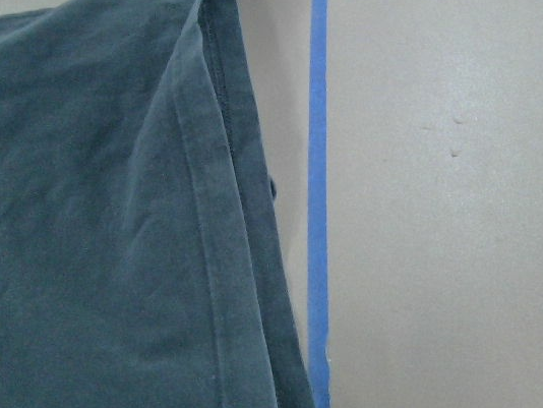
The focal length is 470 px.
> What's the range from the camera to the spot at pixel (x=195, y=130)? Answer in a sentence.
The spot at pixel (x=195, y=130) sits about 25.6 centimetres away.
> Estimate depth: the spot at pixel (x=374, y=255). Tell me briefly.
Somewhere near 23.5 centimetres.
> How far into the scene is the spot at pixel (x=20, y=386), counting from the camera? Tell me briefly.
Around 22.1 centimetres.
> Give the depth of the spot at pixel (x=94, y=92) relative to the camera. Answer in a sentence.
It's roughly 28.7 centimetres from the lens.
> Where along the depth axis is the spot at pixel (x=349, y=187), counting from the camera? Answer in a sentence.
I'd estimate 25.1 centimetres.
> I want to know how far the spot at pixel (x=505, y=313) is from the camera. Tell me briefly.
Approximately 21.6 centimetres.
